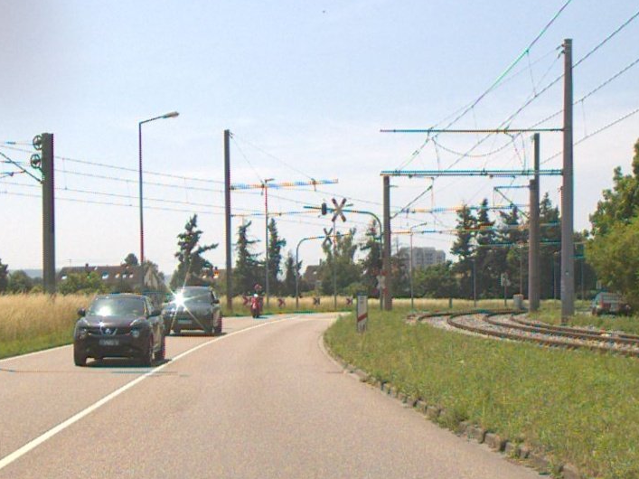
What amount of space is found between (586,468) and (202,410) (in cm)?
874

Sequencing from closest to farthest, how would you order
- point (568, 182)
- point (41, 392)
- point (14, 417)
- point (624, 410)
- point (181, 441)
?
point (624, 410) → point (181, 441) → point (14, 417) → point (41, 392) → point (568, 182)

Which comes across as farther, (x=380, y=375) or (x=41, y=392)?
(x=380, y=375)

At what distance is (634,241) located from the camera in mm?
74409

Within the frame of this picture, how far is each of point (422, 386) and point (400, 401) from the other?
26.2 inches

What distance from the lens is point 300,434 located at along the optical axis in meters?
17.4

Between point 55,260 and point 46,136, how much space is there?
4.71 metres

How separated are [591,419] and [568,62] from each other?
1850 inches

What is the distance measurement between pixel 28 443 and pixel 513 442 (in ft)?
17.4

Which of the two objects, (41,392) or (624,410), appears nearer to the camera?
(624,410)

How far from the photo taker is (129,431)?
1746cm

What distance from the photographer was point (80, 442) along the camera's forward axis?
16.1 meters

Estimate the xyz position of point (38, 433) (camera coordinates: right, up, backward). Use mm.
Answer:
(-3341, -2191, -17143)

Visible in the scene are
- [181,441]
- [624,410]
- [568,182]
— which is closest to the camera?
[624,410]

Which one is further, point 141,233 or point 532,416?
point 141,233

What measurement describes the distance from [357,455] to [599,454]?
285 centimetres

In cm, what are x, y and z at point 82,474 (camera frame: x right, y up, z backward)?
(-217, -205, -1321)

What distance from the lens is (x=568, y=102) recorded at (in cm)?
6027

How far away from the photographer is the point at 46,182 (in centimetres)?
5801

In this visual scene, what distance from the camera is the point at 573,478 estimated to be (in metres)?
13.3

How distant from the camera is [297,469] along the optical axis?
1360cm

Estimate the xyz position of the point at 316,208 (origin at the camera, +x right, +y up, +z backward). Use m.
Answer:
(-0.18, 1.59, -79.17)

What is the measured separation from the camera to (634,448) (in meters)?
12.8
